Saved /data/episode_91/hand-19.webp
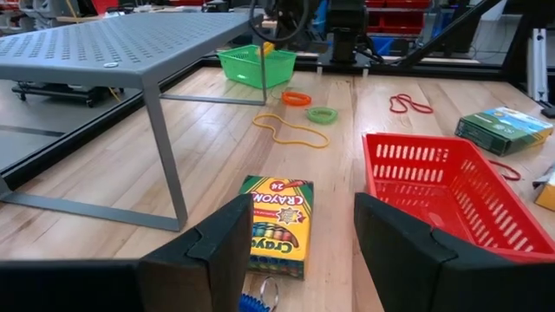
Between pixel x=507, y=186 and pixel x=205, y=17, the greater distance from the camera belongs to pixel x=205, y=17.
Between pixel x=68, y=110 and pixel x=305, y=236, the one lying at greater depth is pixel x=68, y=110.
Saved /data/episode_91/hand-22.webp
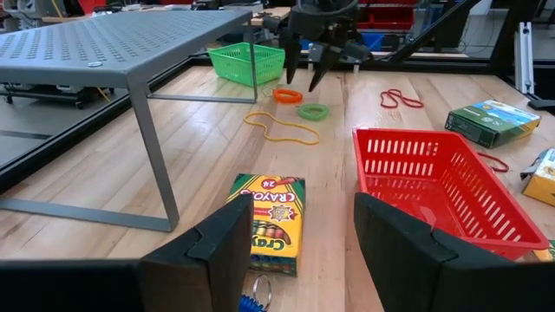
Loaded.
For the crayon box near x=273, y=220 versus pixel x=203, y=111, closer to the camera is the crayon box near x=273, y=220.
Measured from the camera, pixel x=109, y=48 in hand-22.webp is 9 inches away.
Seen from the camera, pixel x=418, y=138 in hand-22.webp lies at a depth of 12 inches.
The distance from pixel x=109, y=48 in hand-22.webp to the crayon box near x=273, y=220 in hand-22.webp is 8 inches.
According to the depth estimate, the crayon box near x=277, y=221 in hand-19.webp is 10 inches from the camera.
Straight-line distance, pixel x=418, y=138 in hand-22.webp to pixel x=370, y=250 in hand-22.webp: 10 inches.
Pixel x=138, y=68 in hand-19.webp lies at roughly 8 inches from the camera.
